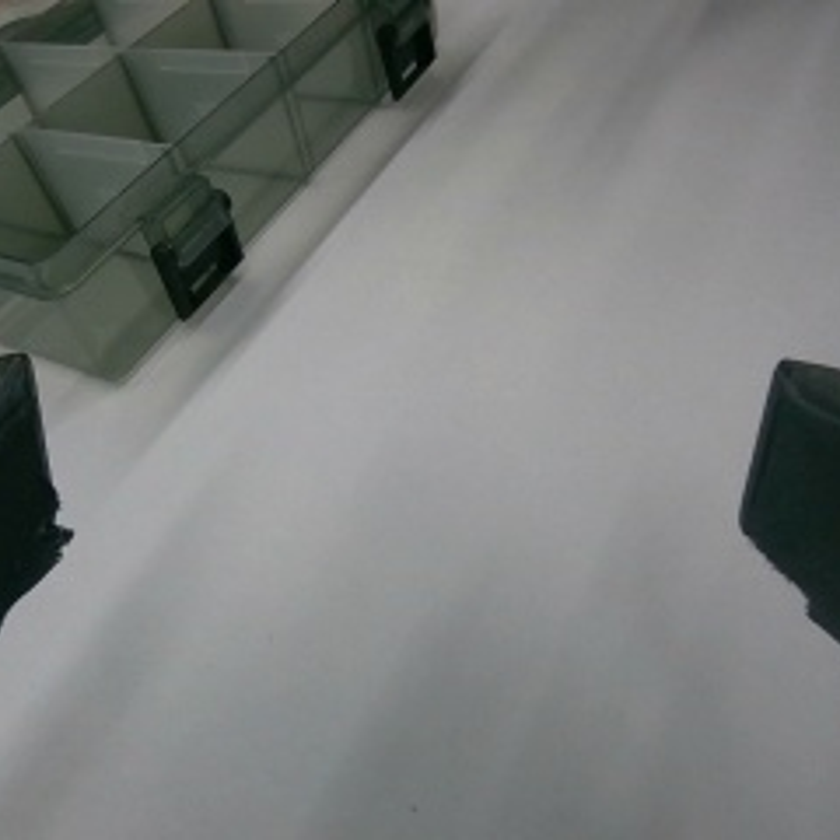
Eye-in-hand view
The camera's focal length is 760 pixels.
Work out how far the black latch at <197, 253> is from the camera's viewpoint. around 19.6 centimeters
From this photo, how wide is the black latch at <197, 253>? around 2.4 centimeters
